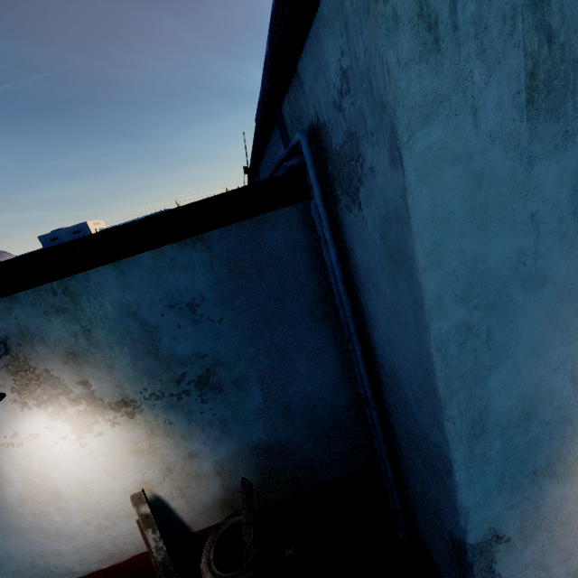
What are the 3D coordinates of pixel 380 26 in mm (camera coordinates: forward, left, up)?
(921, -292, 836)

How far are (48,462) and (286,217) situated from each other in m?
3.35

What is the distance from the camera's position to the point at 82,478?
9.71 feet

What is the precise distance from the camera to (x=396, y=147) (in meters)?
1.04

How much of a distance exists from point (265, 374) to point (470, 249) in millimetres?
2299

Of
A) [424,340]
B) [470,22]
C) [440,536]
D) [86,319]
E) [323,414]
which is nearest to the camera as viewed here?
[470,22]

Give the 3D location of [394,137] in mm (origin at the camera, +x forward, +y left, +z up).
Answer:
(1041, -379, 545)

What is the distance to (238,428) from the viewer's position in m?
3.09

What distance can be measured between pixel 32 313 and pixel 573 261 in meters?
3.67

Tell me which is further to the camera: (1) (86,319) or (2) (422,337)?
(1) (86,319)

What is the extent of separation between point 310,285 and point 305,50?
69.7 inches

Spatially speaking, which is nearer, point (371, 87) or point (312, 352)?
point (371, 87)

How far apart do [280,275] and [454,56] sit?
6.49 ft

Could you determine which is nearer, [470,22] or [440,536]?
[470,22]

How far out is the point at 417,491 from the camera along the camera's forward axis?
2318mm

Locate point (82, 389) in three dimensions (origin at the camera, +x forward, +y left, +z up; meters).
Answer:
(2.72, 1.94, -0.95)

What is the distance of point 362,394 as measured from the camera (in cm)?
255

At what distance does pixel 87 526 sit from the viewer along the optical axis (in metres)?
3.12

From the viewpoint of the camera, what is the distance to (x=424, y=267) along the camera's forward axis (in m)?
1.16

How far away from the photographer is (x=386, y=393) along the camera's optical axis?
88.2 inches

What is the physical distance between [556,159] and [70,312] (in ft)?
11.0

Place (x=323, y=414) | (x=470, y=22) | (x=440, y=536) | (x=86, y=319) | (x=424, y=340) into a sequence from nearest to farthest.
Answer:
1. (x=470, y=22)
2. (x=424, y=340)
3. (x=440, y=536)
4. (x=86, y=319)
5. (x=323, y=414)

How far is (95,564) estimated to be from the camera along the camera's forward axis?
3.27 m
